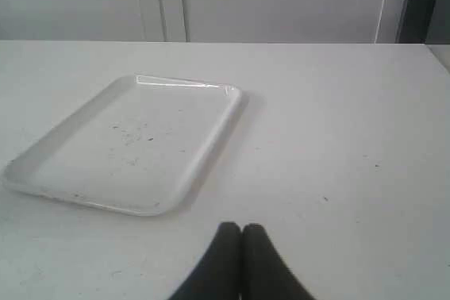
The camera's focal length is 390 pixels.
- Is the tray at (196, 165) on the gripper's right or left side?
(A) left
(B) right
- (A) left
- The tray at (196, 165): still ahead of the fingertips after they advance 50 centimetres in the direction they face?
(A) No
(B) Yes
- (A) No
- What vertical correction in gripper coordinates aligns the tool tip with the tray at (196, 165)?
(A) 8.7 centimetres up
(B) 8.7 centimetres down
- (B) 8.7 centimetres down
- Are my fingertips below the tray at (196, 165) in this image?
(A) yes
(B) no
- (A) yes
